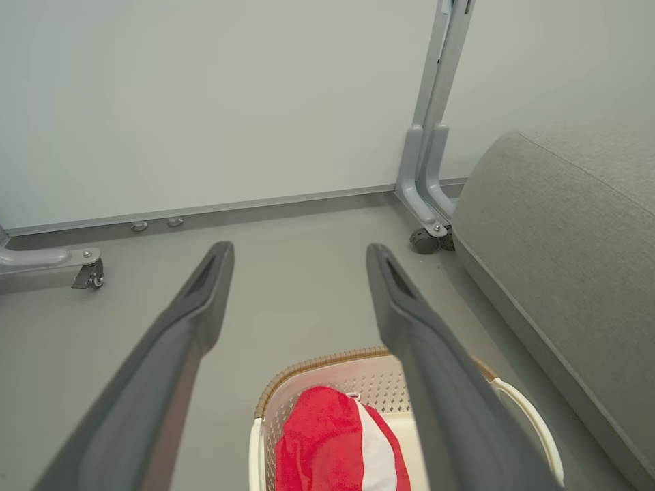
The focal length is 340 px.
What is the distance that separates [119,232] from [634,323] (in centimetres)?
95.3

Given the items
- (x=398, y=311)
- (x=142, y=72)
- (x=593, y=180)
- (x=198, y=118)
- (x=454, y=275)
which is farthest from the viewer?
(x=454, y=275)

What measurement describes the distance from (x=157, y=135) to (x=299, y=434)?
0.58m

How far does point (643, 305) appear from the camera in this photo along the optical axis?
0.39m

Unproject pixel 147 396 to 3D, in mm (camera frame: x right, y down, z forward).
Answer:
(-33, 28, 58)

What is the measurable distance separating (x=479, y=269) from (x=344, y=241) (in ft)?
0.98

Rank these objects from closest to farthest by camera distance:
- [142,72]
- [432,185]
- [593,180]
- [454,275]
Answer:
[593,180] < [142,72] < [454,275] < [432,185]

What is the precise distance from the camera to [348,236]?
83.1 cm

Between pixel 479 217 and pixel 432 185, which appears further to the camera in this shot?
pixel 432 185

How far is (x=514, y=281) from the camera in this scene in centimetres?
55.5

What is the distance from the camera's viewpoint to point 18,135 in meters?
0.54

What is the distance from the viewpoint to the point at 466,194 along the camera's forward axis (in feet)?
2.13

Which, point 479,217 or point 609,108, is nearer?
point 479,217

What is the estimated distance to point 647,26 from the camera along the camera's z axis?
804mm

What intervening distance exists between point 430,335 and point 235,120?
2.214 ft

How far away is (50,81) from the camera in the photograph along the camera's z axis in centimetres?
50.6

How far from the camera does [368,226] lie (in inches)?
34.05

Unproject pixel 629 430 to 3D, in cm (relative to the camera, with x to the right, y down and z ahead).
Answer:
(35.2, 21.7, 41.2)

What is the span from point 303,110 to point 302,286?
36.8cm

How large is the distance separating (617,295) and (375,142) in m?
0.53

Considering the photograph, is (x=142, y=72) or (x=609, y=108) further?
(x=609, y=108)

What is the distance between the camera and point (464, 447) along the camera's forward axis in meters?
0.06

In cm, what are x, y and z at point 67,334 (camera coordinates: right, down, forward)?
(-48.0, 16.7, 56.6)
